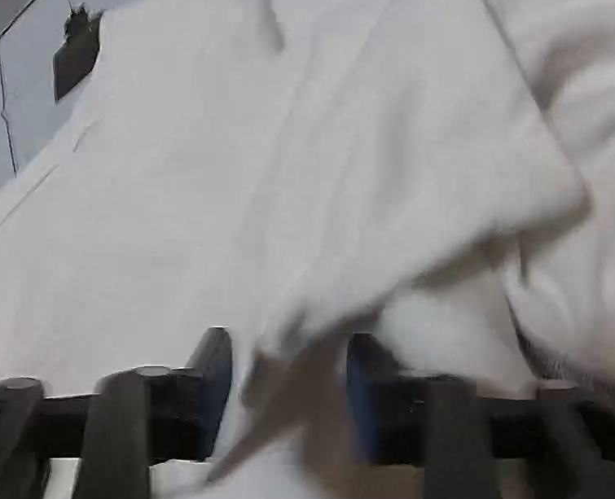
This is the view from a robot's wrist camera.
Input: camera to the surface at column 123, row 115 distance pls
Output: Approximately 10.7 inches
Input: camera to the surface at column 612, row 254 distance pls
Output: Approximately 5.6 inches
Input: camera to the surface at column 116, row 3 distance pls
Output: Approximately 12.3 inches
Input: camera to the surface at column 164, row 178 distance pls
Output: Approximately 9.7 inches
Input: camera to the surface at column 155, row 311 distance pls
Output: Approximately 9.0 inches
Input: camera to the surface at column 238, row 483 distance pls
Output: Approximately 7.4 inches
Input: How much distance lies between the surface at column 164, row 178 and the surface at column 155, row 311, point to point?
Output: Approximately 2.2 inches
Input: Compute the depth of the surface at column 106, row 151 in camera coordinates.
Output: Approximately 10.7 inches
